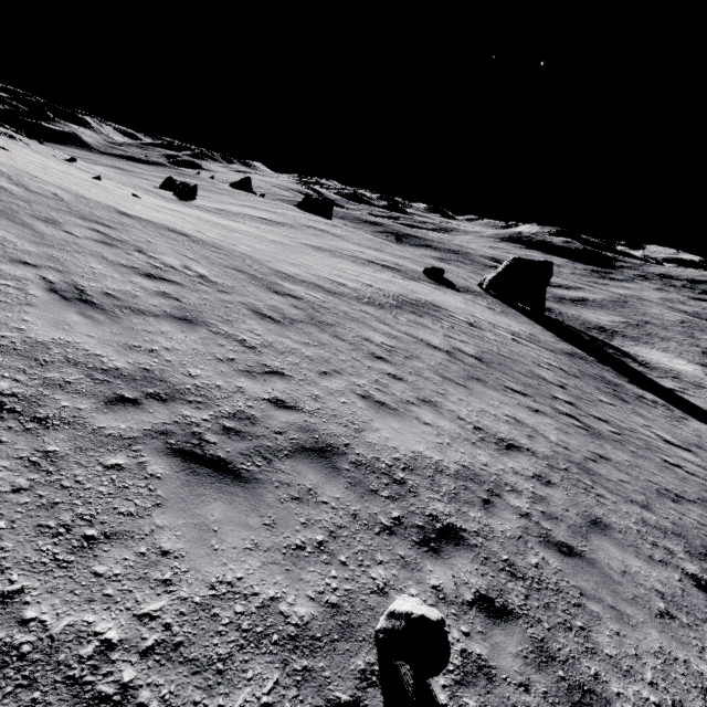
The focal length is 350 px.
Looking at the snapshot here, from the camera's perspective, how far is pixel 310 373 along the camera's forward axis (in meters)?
7.76

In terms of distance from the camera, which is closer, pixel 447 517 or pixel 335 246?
pixel 447 517

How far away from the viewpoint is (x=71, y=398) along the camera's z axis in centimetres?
432

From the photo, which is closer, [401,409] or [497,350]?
[401,409]

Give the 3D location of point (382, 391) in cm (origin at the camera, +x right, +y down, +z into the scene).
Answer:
(71, 92, 852)

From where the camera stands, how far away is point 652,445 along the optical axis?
13.5m

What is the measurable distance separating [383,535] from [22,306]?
6.28 metres

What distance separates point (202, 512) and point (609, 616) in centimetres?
582

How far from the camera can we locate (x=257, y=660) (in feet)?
9.62

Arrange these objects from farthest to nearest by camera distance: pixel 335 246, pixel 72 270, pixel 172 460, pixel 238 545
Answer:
1. pixel 335 246
2. pixel 72 270
3. pixel 172 460
4. pixel 238 545

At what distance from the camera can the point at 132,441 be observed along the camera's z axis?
4195 mm

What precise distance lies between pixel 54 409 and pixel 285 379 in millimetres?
3650

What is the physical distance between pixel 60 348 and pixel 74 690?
414 cm

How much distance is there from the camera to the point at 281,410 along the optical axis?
19.9 ft

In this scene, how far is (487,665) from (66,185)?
19.6 m

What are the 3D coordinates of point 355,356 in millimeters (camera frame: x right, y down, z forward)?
(46, 77, 9805)

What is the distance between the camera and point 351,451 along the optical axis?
5.91m

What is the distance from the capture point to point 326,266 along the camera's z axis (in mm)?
23578

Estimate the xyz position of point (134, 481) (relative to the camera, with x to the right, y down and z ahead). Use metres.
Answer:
(-2.34, 1.36, 3.78)

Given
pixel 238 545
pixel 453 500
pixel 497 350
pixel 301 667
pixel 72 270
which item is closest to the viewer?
pixel 301 667

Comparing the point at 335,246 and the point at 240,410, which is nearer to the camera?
the point at 240,410

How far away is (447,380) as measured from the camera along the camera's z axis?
434 inches

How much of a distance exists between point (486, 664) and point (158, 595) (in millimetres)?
3431
